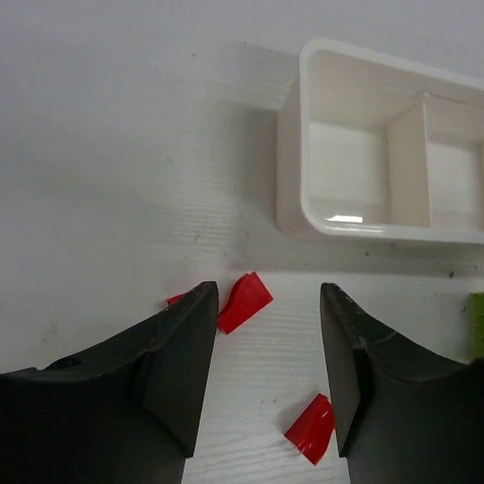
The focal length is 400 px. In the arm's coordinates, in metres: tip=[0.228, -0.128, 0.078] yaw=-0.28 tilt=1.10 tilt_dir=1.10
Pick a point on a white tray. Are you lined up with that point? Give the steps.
White tray: pixel (400, 150)
Spot straight below the gripper: (236, 299)
Gap right in the picture: about 0.105 m
Gap up in the picture: about 0.096 m
Picture right, in the arm's axes = (cos(yaw), sin(yaw)) = (cos(-0.28), sin(-0.28)) = (0.961, -0.276)
Picture up, in the arm's axes = (-sin(yaw), cos(yaw)) = (0.276, 0.961)
Move = gap right * picture right + gap up * picture up = 0.105 * (0.961, -0.276) + 0.096 * (0.276, 0.961) = (0.127, 0.063) m
New position = tip + move = (0.228, -0.128) + (0.127, 0.063) = (0.355, -0.065) m
Distance to move = sqrt(0.127^2 + 0.063^2) = 0.142 m
Lined up (within 0.02 m)? 0.142 >= 0.02, so no
